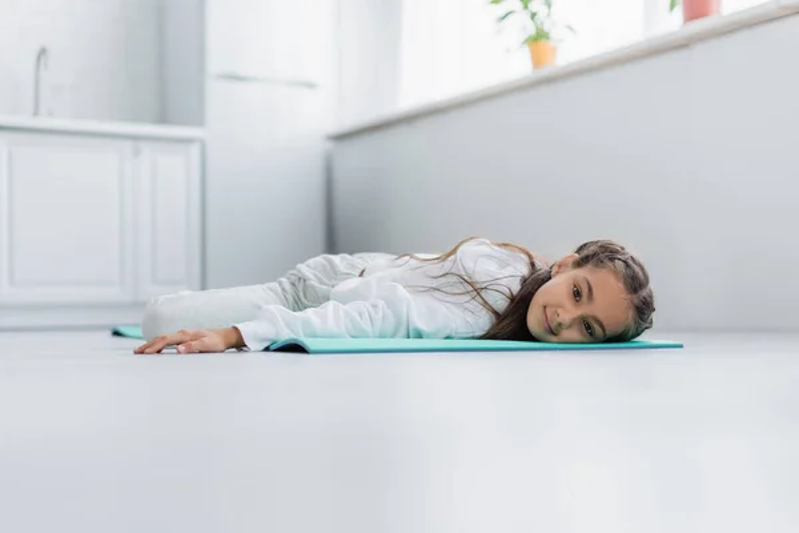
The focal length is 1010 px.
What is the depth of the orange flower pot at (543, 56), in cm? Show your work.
Endpoints: (542, 40), (542, 68)
True span ≈ 10.0 cm
Span in pixels = 68 - 40 = 28 px
Distance from the camera = focal length · true span / span in pixels = 1010 · 10.0 / 28 = 360.7 cm
